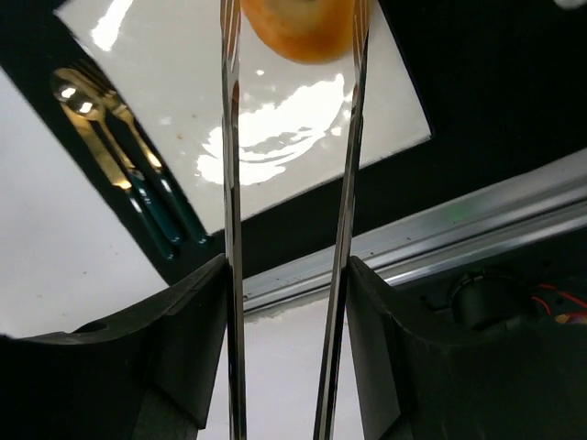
Operator: Question for the scene: gripper goes 0.08 meters ahead in its facing direction — is the metal rail still beyond it?
Robot: yes
Operator: how far ahead along the gripper direction is the bread
Give it in metres. Tell me briefly.
Robot: 0.146 meters forward.
Operator: How far ahead of the fingertips is the plate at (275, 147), measured along the gripper's pointing direction? Give it in metres. Answer in a sentence.
Robot: That'd be 0.148 meters.
Operator: Which way should the end effector shift to line up with the plate, left or right? Tell me briefly.
Robot: Hmm, left.
